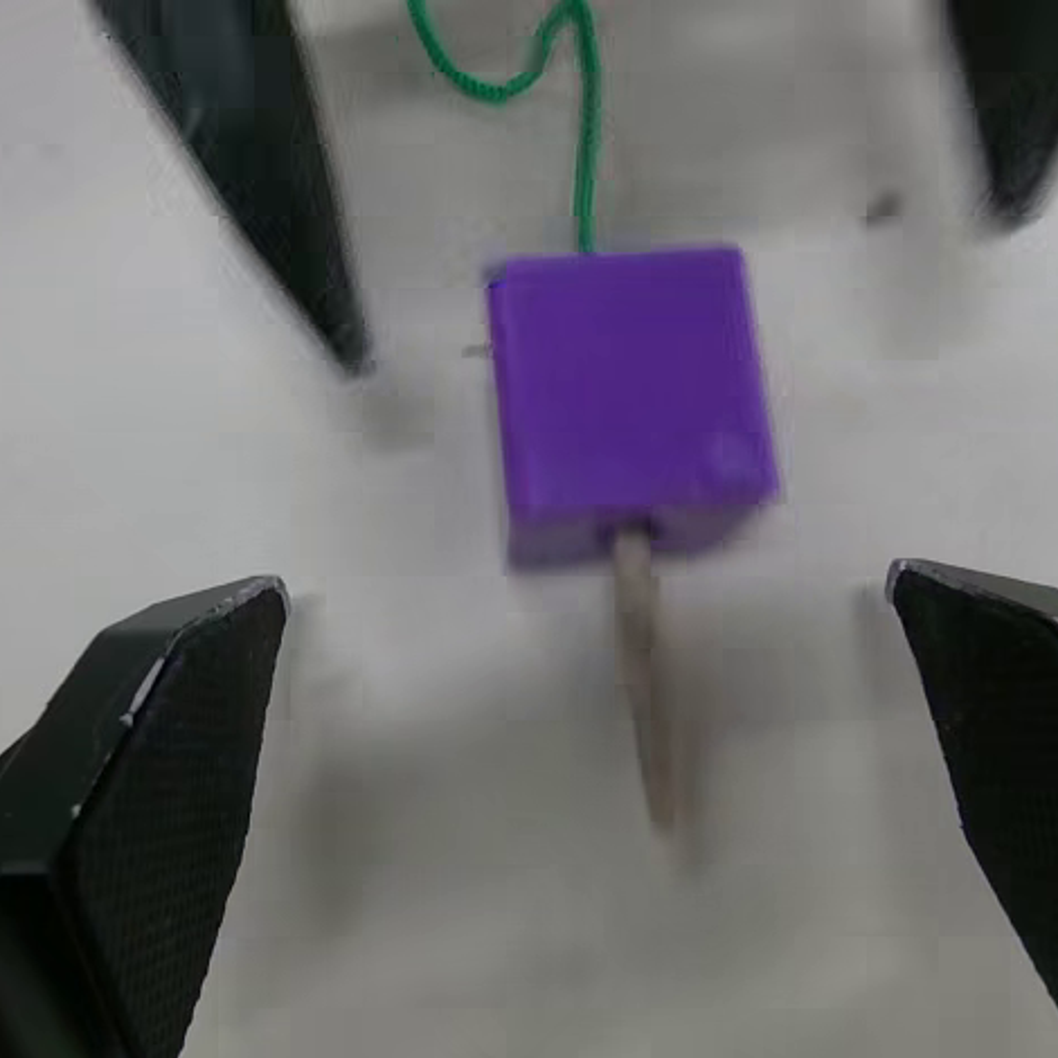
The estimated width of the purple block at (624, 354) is 0.028 m.
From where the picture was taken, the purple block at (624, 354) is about 0.093 m away.
